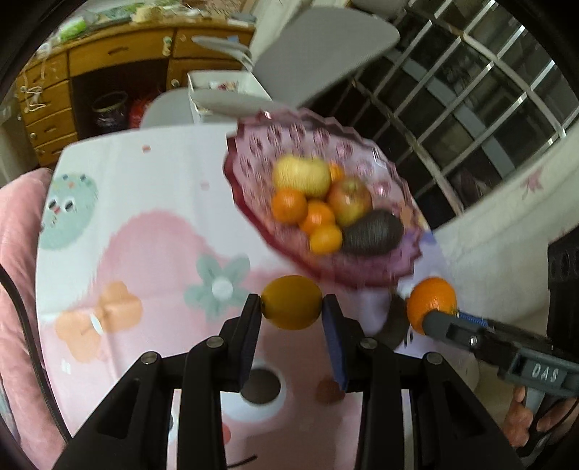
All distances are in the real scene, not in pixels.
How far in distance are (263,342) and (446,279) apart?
389mm

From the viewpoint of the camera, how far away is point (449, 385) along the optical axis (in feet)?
0.161

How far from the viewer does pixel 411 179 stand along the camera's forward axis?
21.70 inches

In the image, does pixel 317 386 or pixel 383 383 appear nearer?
pixel 383 383

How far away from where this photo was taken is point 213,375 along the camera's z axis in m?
0.062

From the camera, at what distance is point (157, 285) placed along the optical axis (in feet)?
0.611

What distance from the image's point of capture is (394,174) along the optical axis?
319 millimetres

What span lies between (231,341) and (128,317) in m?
0.153

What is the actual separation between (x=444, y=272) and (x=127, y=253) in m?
0.529

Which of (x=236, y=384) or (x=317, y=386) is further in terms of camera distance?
(x=317, y=386)

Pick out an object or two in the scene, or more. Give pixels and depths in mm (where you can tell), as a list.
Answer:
- table stand grey chairs (318, 47)
- dark avocado (373, 231): 230 mm
- pastel cartoon tablecloth (156, 231): 207 mm
- red-yellow apple (349, 199): 260 mm
- yellow-orange citrus fruit (291, 302): 111 mm
- yellow apple (301, 175): 238 mm

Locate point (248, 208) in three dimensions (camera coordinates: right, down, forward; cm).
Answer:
(-3.3, -3.0, 17.9)

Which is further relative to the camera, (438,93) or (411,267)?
(438,93)

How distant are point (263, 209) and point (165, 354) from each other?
6.91 inches

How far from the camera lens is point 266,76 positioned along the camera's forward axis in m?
0.597

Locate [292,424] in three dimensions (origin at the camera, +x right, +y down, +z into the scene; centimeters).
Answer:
(0.4, 18.1, 17.0)

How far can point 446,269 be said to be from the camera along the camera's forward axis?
1.261 feet

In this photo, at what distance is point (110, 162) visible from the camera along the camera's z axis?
214 mm
